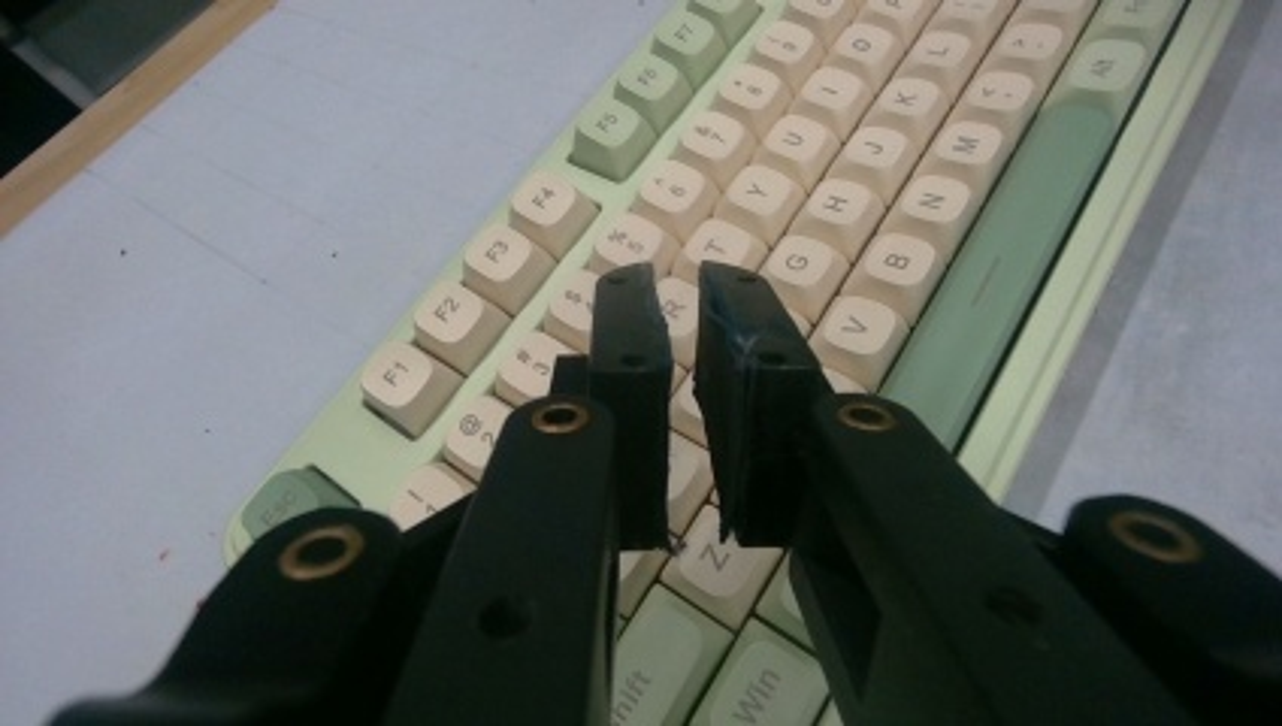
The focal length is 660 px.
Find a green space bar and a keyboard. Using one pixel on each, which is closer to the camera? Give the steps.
Green space bar: at (953, 352), depth ≈ 13.3 cm
Keyboard: at (902, 152), depth ≈ 15.8 cm
Comparison: 13.3 < 15.8
Closer: green space bar
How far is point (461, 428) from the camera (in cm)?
14.3
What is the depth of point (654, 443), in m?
0.084
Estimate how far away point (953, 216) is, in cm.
14.6
